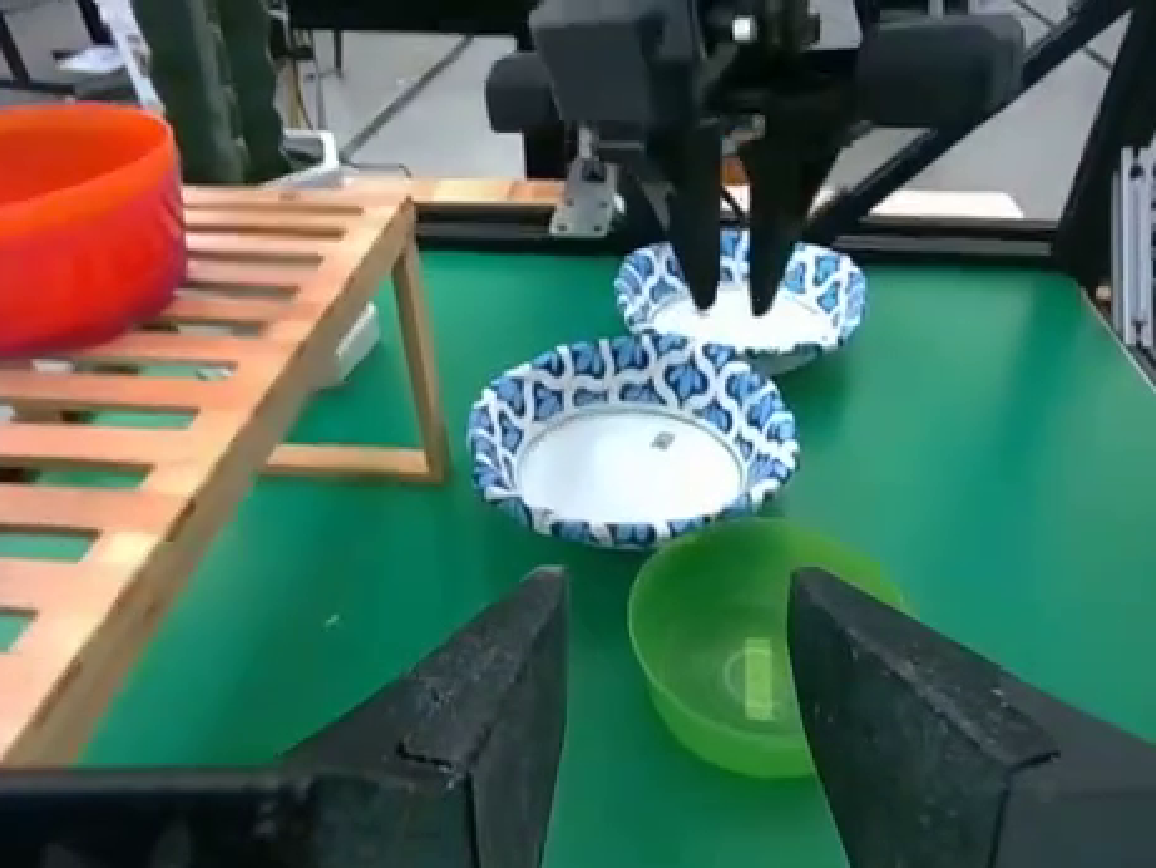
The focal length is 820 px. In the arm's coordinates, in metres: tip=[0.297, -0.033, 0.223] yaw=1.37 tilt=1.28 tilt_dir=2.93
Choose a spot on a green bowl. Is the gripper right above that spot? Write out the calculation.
Green bowl: pixel (763, 638)
Spot straight below the gripper: below the image
Offset right in the image ~ 0.069 m
Offset up in the image ~ 0.189 m
Image right, in the arm's axes = (cos(yaw), sin(yaw)) = (cos(1.37), sin(1.37)) = (0.199, 0.980)
Image up, in the arm's axes = (-sin(yaw), cos(yaw)) = (-0.980, 0.199)
Move = offset right * image right + offset up * image up = 0.069 * (0.199, 0.980) + 0.189 * (-0.980, 0.199) = (-0.171, 0.105) m
Goal = tip + move = (0.297, -0.033) + (-0.171, 0.105) = (0.126, 0.072) m
Length of the move = sqrt((-0.171)**2 + 0.105**2) = 0.201 m
Lined up (within 0.02 m)? 0.201 >= 0.02, so no
